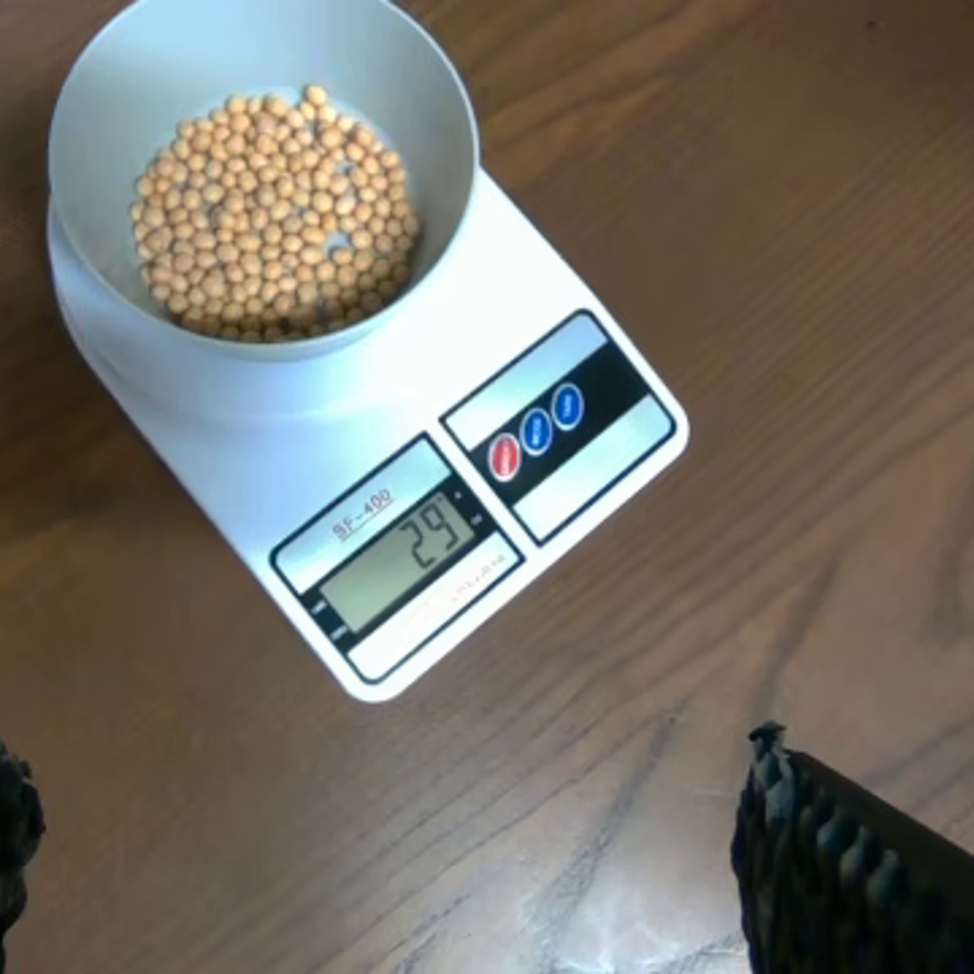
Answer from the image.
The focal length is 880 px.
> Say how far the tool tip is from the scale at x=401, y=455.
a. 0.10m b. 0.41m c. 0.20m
c
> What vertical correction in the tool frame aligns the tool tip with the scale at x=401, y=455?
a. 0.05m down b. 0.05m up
a
